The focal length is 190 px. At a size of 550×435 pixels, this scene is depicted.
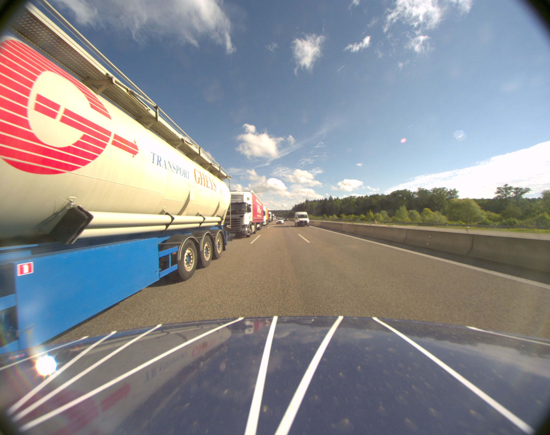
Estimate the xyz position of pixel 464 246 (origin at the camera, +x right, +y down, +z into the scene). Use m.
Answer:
(6.94, 1.00, 7.12)

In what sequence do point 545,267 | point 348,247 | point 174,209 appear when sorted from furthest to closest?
point 348,247, point 545,267, point 174,209

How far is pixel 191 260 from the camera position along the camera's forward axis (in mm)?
5200

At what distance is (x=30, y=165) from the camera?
5.99ft

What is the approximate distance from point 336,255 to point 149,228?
282 inches

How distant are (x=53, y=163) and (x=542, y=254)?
983 cm

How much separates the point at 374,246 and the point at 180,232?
32.4ft

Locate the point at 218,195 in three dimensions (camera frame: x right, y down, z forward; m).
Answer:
(-2.24, -0.95, 7.48)

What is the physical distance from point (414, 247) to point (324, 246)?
4.34m

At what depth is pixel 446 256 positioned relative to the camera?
7.66m

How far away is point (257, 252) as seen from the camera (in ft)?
31.1

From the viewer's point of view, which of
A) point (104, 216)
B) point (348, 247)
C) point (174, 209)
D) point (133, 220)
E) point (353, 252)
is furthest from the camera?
point (348, 247)

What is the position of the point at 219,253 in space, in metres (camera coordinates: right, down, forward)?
(-2.25, 1.36, 7.71)

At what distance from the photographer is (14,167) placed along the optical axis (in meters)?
1.73

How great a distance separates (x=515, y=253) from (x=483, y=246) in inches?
35.7

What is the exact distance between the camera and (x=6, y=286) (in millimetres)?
1656

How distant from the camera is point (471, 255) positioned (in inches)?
266

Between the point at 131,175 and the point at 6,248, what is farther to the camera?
the point at 131,175

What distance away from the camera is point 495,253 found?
6086 mm

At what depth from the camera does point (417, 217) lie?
56.3 metres

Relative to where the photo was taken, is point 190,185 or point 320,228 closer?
point 190,185

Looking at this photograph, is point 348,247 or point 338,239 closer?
point 348,247

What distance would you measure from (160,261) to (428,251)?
10.2 meters
